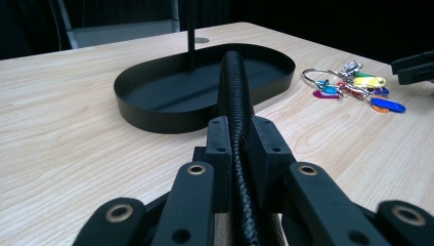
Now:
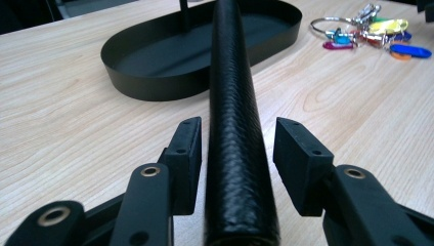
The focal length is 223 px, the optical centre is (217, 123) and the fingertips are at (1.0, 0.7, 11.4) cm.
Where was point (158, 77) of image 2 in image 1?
[163, 110]
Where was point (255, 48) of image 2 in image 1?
[253, 91]
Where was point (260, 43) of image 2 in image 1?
[258, 86]
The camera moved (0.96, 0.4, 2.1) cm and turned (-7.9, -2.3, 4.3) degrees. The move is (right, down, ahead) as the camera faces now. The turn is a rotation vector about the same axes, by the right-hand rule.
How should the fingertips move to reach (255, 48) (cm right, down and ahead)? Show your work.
Same point in image 1: (253, 91)
Lens distortion: small
Without the rotation = (253, 91) rotated by (7.9, 2.3, -4.3) degrees = (260, 55)
Shift in y = 55 - 48 = 7 px, too small to triangulate
Depth ≈ 26.7 cm
Right of the camera = (x - centre x) · depth / focal length = (255 - 217) · 26.7 / 223 = 4.5 cm
Down from the camera = (y - centre y) · depth / focal length = (48 - 123) · 26.7 / 223 = -9.0 cm
Offset = (right, down, depth) - fingertips = (4.5, -9.0, 26.7) - (1.0, 0.7, 11.4) = (3.5, -9.7, 15.3) cm
Between the fingers? no
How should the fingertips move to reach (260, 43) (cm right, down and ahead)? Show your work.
Same point in image 1: (258, 86)
Lens distortion: small
Without the rotation = (258, 86) rotated by (7.9, 2.3, -4.3) degrees = (265, 50)
Shift in y = 50 - 43 = 7 px, too small to triangulate
Depth ≈ 26.7 cm
Right of the camera = (x - centre x) · depth / focal length = (260 - 217) · 26.7 / 223 = 5.1 cm
Down from the camera = (y - centre y) · depth / focal length = (43 - 123) · 26.7 / 223 = -9.6 cm
Offset = (right, down, depth) - fingertips = (5.1, -9.6, 26.7) - (1.0, 0.7, 11.4) = (4.1, -10.3, 15.3) cm
Between the fingers? no
